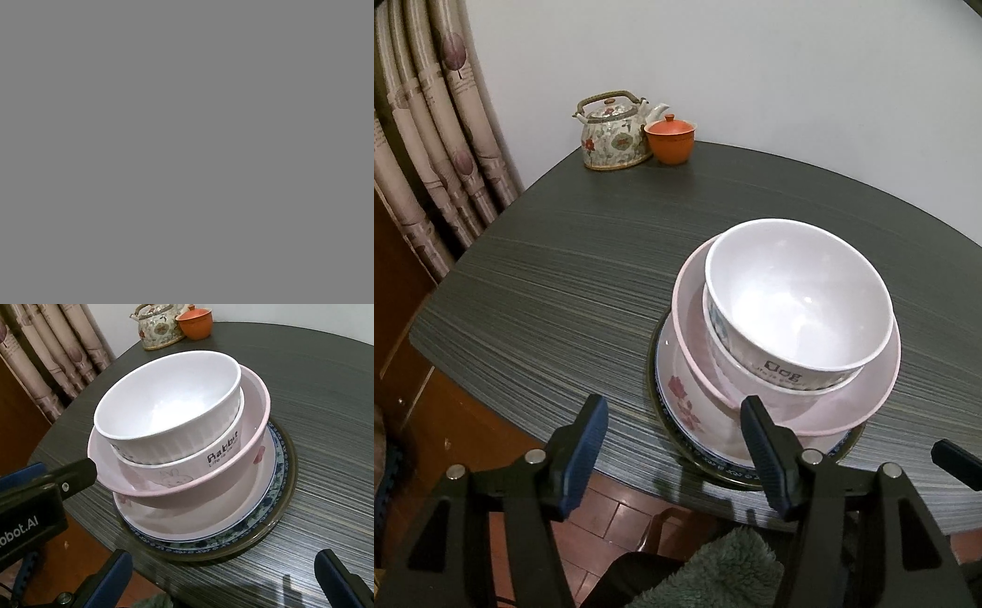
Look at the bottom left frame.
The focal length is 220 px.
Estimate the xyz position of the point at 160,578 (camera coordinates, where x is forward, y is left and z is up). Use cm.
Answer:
(16.8, 2.7, -10.4)

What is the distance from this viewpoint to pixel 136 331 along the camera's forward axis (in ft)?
2.279

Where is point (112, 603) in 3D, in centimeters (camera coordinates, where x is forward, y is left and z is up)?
(7.0, 3.4, -5.8)

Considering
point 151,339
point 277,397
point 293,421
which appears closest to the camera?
point 293,421

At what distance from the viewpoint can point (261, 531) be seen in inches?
5.95

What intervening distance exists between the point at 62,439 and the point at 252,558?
15.14 inches

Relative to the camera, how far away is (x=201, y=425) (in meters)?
0.102

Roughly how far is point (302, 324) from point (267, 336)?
10.3cm

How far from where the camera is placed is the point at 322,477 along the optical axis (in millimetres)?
177

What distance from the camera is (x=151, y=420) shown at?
0.172 m

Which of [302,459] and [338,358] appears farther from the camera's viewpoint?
[338,358]

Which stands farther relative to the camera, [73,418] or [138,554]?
[73,418]

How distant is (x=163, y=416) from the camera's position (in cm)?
17.4

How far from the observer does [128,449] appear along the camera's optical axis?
0.378 ft

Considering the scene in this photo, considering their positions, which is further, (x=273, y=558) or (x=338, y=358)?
(x=338, y=358)

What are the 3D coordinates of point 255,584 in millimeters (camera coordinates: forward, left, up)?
(141, -51, -100)

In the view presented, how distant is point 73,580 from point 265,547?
110.3 centimetres

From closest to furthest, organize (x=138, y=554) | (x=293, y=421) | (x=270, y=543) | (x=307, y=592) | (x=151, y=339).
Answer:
1. (x=307, y=592)
2. (x=270, y=543)
3. (x=138, y=554)
4. (x=293, y=421)
5. (x=151, y=339)

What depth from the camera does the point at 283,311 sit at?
15.37 inches

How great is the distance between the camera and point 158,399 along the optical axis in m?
0.176

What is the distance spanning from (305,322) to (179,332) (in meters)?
0.294

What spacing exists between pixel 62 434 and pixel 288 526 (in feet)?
1.375

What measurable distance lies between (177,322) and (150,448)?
46.7 cm
